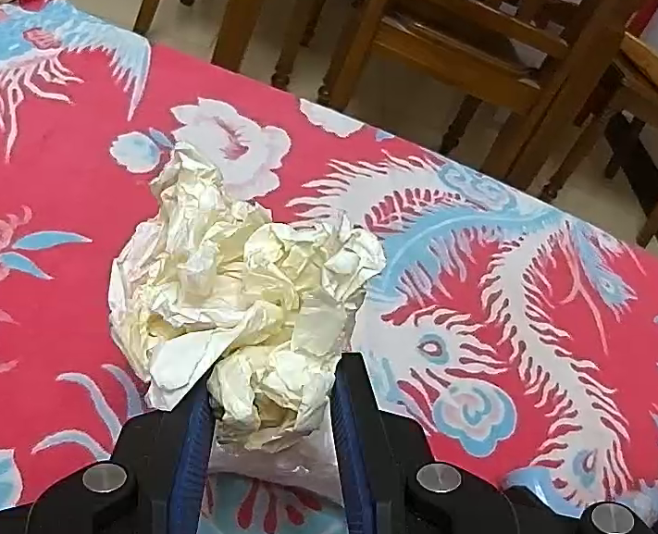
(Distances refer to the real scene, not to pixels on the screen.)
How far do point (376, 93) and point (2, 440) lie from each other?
1.535 metres

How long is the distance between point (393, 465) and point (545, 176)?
1.624m

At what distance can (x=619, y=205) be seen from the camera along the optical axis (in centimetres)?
166.3

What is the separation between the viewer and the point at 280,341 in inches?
4.34

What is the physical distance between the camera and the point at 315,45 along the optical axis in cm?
157.5

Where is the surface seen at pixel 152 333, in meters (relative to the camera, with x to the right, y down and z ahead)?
(-0.036, 0.014, 0.112)

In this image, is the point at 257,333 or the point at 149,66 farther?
the point at 149,66

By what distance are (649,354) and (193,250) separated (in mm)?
258

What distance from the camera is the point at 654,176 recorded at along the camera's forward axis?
1.687 metres

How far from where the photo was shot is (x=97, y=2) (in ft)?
4.749

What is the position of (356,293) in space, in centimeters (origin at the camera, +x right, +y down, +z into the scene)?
(0.6, 0.6, 11.9)

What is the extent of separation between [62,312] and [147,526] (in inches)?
4.62

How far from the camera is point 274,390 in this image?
10.4 centimetres

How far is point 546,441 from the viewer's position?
0.207 meters

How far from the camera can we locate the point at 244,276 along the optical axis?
0.116 m

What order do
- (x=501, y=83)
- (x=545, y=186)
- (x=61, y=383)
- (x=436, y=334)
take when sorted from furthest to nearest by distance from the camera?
1. (x=545, y=186)
2. (x=501, y=83)
3. (x=436, y=334)
4. (x=61, y=383)

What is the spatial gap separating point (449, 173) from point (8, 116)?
229 millimetres

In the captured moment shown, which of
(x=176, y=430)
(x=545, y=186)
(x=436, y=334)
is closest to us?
(x=176, y=430)

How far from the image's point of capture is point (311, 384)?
0.106 m

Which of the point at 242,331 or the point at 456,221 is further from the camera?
the point at 456,221

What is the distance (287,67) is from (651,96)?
911mm

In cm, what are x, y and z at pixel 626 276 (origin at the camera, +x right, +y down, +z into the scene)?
(18.1, 0.9, 31.4)

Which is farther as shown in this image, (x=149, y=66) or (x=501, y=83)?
(x=501, y=83)
